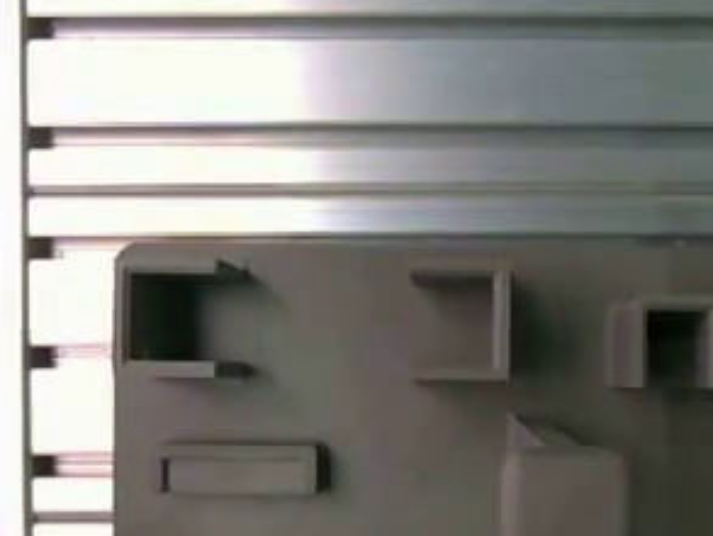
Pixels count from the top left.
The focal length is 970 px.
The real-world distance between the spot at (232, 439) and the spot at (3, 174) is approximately 129mm.
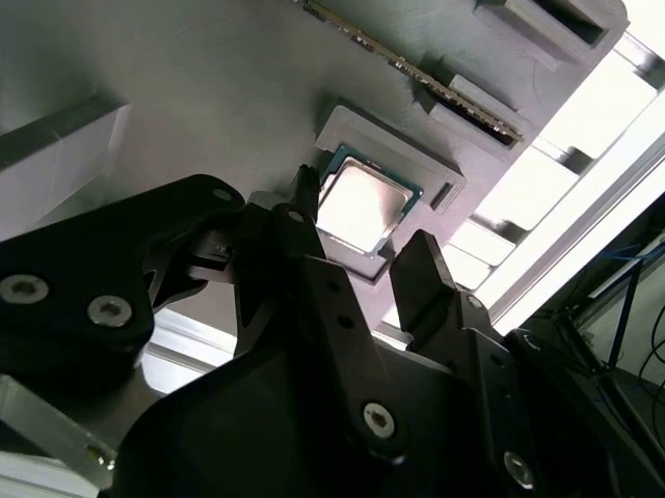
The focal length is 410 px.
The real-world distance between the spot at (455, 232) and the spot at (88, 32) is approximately 166mm.
